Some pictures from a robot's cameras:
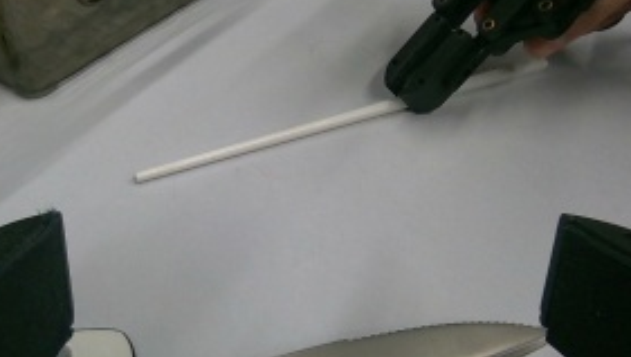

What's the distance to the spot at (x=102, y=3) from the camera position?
about 217 millimetres
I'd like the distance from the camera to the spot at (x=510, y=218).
about 211 millimetres
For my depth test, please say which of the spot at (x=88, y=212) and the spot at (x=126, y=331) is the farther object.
the spot at (x=88, y=212)
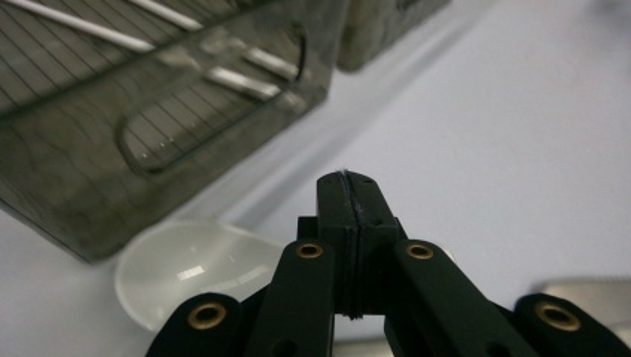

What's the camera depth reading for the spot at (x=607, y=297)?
about 144 millimetres
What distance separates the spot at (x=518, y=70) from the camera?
about 233 millimetres
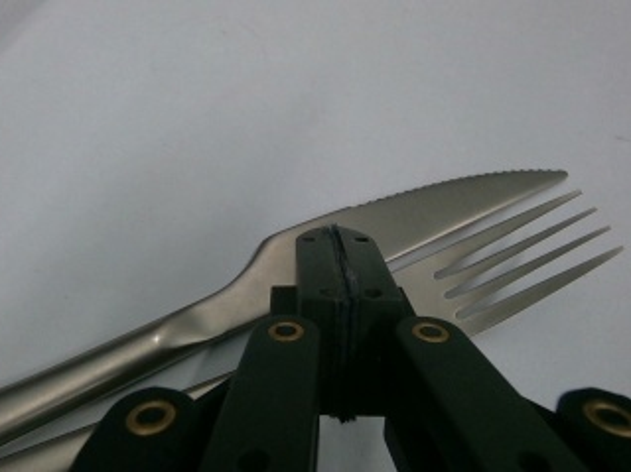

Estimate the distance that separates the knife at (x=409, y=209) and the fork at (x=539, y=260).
about 43 millimetres
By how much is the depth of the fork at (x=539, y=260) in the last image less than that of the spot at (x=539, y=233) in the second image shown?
37 millimetres
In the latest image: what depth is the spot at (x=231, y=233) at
about 118 millimetres
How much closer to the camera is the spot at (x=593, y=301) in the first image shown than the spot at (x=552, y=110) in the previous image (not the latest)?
139 millimetres
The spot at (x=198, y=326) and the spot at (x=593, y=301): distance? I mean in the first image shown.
about 111 millimetres
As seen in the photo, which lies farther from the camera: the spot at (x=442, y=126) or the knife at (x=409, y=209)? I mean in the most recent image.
the spot at (x=442, y=126)
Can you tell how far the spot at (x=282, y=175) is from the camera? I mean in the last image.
about 128 millimetres
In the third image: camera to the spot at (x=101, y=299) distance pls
about 107 millimetres
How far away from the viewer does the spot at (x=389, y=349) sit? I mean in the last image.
about 73 millimetres
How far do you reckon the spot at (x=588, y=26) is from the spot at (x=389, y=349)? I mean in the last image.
about 164 millimetres
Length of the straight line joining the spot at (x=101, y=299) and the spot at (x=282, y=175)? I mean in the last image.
about 61 millimetres
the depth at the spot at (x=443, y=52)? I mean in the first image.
about 230 millimetres
